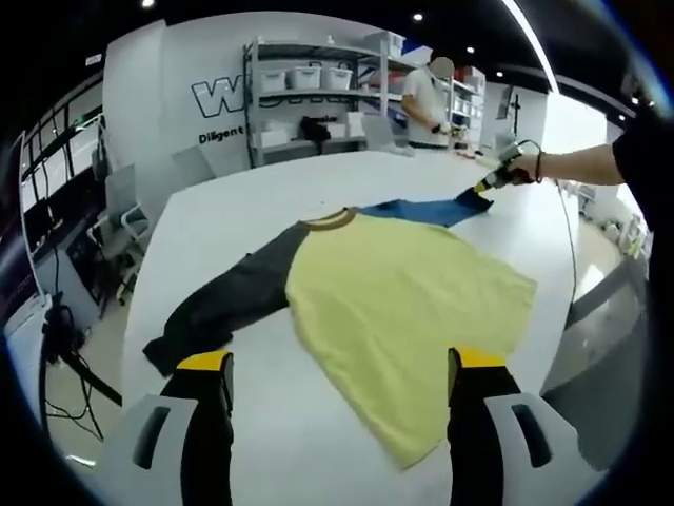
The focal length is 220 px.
> How far away does the surface at [289, 136] sit from the point where this was shot?
A. 7 feet
B. 13 feet
A. 7 feet
> Under 20 feet from the camera, the surface at [463, 92]?
A. Yes
B. No
A. Yes
> In terms of distance from the camera, by what margin does the surface at [358, 85] exceed the surface at [319, 419]?
A. 15 feet
B. 29 feet
C. 8 feet
D. 4 feet
C. 8 feet
> Is it more than 10 feet from the camera to the surface at [482, 156]?
A. Yes
B. No
B. No
